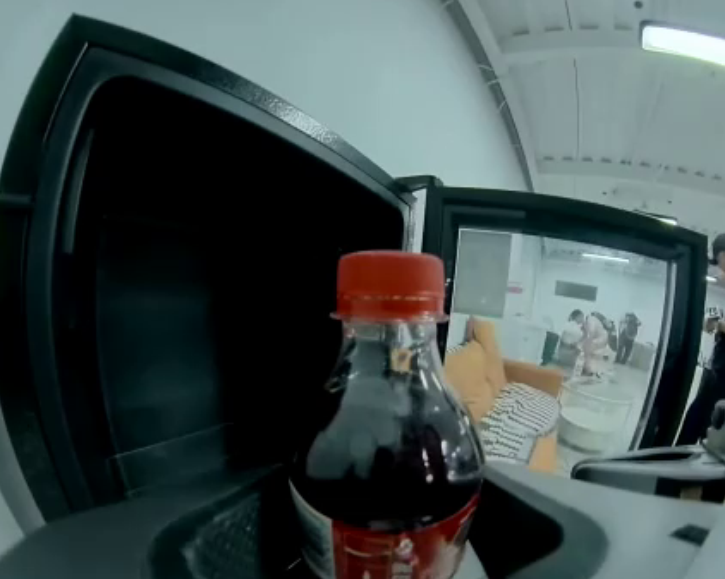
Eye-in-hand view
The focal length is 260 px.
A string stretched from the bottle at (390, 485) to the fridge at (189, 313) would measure 39 cm.
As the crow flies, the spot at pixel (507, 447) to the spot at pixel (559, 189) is 298 cm.
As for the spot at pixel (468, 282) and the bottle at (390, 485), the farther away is the spot at pixel (468, 282).
